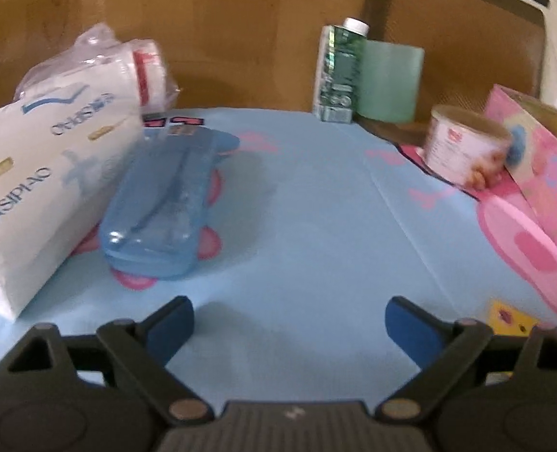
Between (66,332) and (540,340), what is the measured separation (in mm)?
180

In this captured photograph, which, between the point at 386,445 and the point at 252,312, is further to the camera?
the point at 252,312

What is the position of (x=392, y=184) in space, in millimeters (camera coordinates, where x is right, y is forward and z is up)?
(93, 283, 34)

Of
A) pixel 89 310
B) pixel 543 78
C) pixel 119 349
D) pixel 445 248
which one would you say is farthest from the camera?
pixel 543 78

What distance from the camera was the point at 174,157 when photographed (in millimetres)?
221

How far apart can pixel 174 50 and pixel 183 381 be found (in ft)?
1.372

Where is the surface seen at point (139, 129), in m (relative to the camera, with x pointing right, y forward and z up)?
(-0.096, 0.228, 0.066)

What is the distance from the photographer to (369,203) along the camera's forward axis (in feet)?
0.834

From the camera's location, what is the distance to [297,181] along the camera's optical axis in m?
0.270

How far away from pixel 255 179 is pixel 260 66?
25.4 centimetres

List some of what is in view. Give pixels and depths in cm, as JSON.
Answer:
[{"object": "blue-clothed table", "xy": [310, 224], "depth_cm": 22.6}, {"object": "blue plastic case", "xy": [160, 215], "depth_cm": 17.9}, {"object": "white tissue pack", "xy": [20, 195], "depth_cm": 13.8}, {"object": "pale green roll", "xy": [391, 80], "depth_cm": 39.9}, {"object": "round tin", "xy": [463, 147], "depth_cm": 28.3}, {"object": "green carton", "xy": [338, 70], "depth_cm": 39.6}]

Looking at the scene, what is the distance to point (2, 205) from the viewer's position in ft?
0.423

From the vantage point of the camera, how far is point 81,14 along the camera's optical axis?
359mm

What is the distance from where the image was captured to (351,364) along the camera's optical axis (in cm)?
14.6

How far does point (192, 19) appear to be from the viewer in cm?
39.5

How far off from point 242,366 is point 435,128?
0.893ft

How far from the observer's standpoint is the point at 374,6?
1.319ft

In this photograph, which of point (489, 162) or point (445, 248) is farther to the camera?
point (489, 162)
